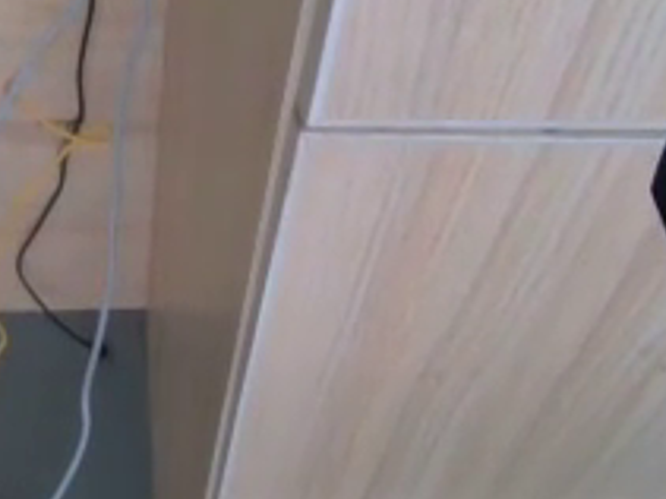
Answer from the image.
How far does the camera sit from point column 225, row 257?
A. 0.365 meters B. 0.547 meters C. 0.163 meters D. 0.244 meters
B.
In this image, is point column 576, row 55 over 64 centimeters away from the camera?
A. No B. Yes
A.
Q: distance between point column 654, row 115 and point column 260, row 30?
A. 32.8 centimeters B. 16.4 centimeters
B.
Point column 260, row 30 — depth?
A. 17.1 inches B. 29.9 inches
A.
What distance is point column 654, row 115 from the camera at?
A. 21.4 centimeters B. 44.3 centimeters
B.
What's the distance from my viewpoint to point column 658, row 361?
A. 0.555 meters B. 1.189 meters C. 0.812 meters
A.
